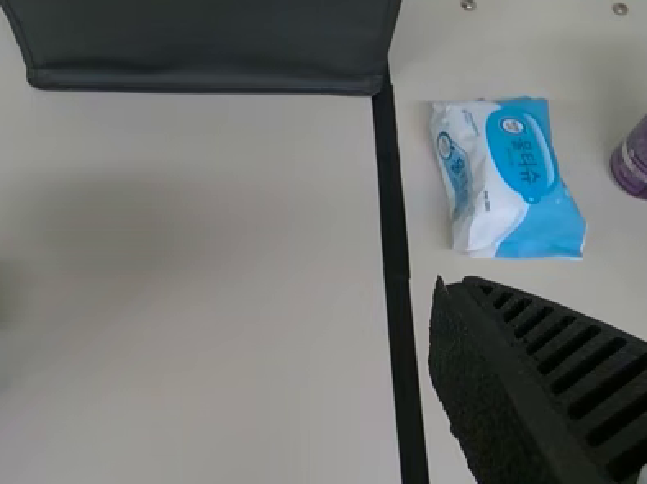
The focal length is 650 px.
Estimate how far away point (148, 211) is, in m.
0.492
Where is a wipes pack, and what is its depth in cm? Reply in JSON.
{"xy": [515, 211], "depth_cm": 43.7}
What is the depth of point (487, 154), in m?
0.453
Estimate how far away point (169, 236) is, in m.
0.484
